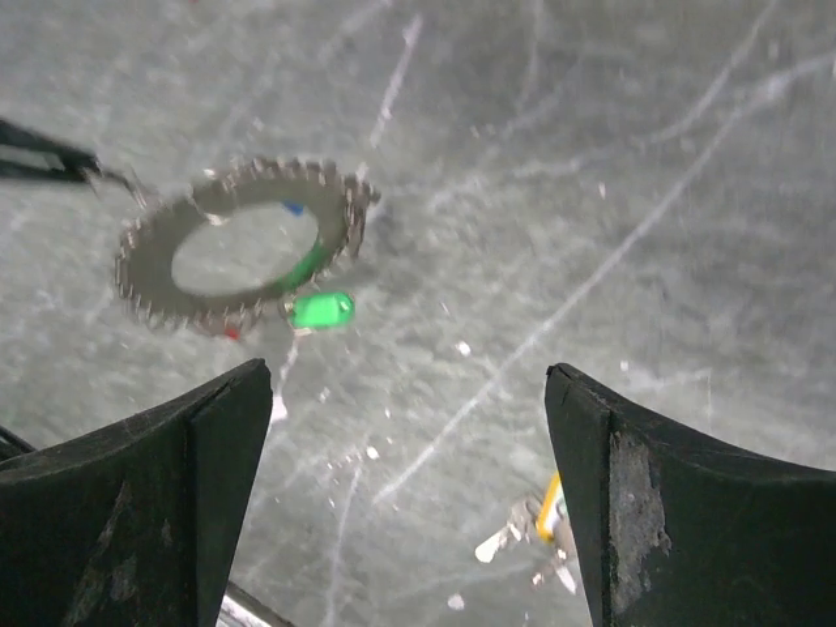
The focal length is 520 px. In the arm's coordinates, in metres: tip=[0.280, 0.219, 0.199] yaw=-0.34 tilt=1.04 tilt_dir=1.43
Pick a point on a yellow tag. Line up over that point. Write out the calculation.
Yellow tag: at (551, 516)
Spot straight below the gripper: (515, 371)
Gap right in the image ~ 0.021 m
Gap up in the image ~ -0.086 m
Image right, in the arm's axes = (cos(yaw), sin(yaw)) = (cos(-0.34), sin(-0.34)) = (0.943, -0.333)
Image up, in the arm's axes = (-sin(yaw), cos(yaw)) = (0.333, 0.943)
Move = gap right * image right + gap up * image up = 0.021 * (0.943, -0.333) + (-0.086) * (0.333, 0.943) = (-0.009, -0.088) m
Target = tip + move = (0.280, 0.219) + (-0.009, -0.088) = (0.271, 0.131) m
Length of the move = sqrt((-0.009)**2 + (-0.088)**2) = 0.088 m
Lined up before the move (within 0.02 m)? 0.088 >= 0.02, so no
